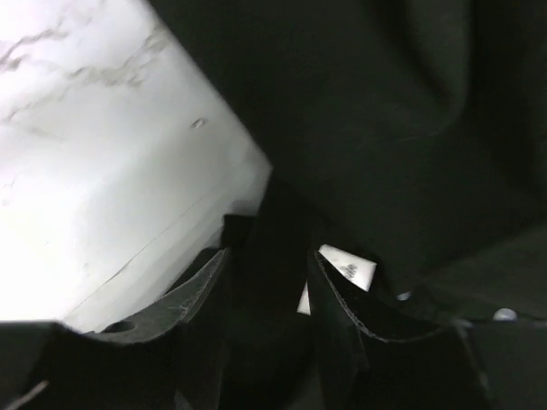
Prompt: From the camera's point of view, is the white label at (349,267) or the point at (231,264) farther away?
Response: white label at (349,267)

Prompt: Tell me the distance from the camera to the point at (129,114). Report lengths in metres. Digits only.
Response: 0.135

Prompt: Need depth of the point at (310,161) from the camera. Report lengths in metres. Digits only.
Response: 0.151

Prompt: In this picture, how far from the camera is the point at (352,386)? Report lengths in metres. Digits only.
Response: 0.064

